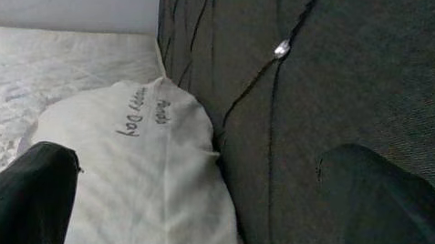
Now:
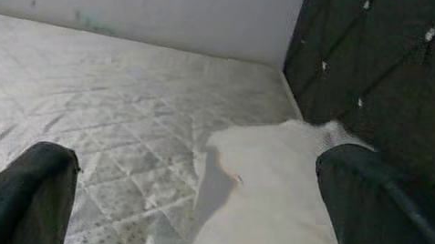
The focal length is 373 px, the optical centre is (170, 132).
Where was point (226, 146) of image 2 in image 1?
[46, 117]
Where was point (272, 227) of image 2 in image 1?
hidden
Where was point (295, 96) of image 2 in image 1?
[163, 61]
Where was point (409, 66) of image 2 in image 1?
[209, 11]
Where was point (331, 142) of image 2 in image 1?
[142, 96]
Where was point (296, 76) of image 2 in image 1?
[163, 41]
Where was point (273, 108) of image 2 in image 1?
[138, 75]
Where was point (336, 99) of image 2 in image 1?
[181, 56]
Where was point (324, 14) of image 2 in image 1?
out of view
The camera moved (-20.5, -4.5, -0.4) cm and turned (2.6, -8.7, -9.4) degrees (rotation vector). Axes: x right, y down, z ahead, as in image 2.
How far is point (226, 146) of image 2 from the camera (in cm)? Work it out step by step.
Match in image 1: (46, 117)
Lens distortion: small
Corrected for the turn = (46, 117) rotated by (-2.6, 8.7, 9.4) degrees = (109, 119)
Parallax in x = 109 - 226 = -117 px
Pixels from centre = 109 - 170 = -61 px
Depth = (focal length * move right - pixels from centre * move ahead) / parallax = (373 * (-20.5) - (-61) * (-0.4)) / (-117) = (-7646.5 - 24.4) / (-117) = -7670.9 / (-117) = 65.6 cm
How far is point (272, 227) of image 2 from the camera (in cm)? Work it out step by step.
Match in image 1: hidden, so can't triangulate
Depth by eye ~ 43.8 cm
